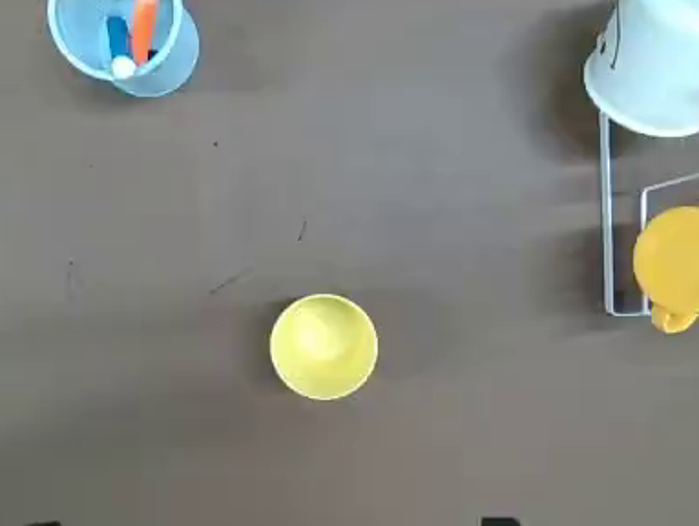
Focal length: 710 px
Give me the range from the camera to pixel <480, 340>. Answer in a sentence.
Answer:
That's 58.5 centimetres.
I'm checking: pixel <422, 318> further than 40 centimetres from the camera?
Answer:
Yes.
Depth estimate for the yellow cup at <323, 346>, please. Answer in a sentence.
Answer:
It's 55.5 centimetres away.
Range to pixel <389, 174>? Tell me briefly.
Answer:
Close to 57.2 centimetres.
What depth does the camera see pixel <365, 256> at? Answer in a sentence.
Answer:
The depth is 57.8 centimetres.
